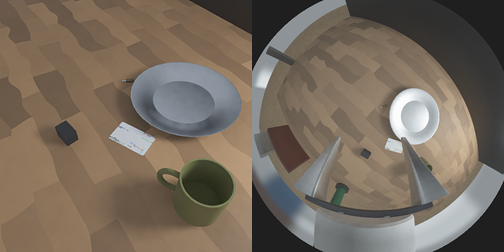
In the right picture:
**camera to the plug near <384, 106> distance pls**
0.350 m

**From the viewpoint of this shot, is the plate near <414, 115> under 0.21 m away? Write 1 for yes and 0 for no.**
0

**Compute the depth of point <438, 133> in camera coordinates.**
0.375 m

**Camera-to-block near <365, 153> range?**
0.356 m

**How far away from the viewer does the card near <394, 145> sit?**
0.381 m

**Say the depth of point <355, 136>.**
0.377 m

